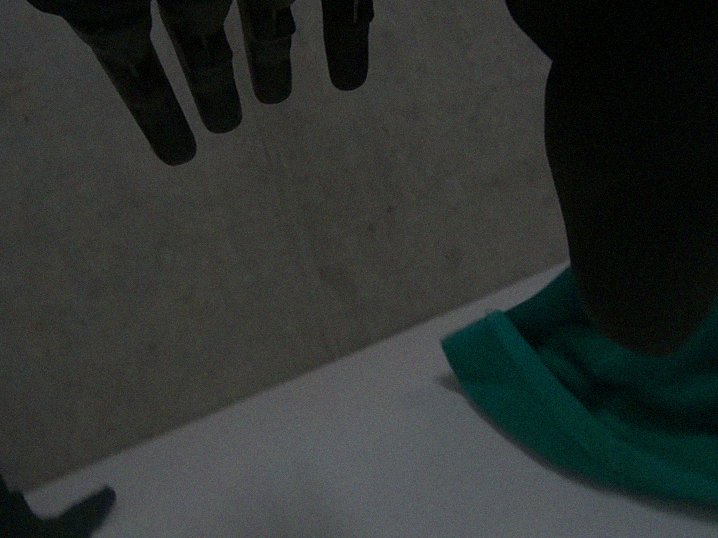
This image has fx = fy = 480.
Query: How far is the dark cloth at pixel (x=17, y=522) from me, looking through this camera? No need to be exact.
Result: Depth: 379 millimetres.
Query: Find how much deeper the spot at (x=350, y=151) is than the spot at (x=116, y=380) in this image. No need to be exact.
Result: Depth difference is 102 millimetres.
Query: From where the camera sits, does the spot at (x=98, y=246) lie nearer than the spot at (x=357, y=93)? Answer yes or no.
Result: yes
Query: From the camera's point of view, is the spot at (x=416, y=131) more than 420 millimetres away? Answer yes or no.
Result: yes
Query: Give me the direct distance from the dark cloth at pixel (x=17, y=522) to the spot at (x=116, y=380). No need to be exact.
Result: Roughly 178 millimetres in a straight line.
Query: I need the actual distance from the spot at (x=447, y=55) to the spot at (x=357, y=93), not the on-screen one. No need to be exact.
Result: That's roughly 160 millimetres.
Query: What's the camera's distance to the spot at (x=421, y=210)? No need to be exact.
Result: 685 millimetres from the camera.
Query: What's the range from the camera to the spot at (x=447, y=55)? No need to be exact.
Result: The depth is 698 millimetres.
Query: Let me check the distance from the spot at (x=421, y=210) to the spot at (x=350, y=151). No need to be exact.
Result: I get 133 millimetres.
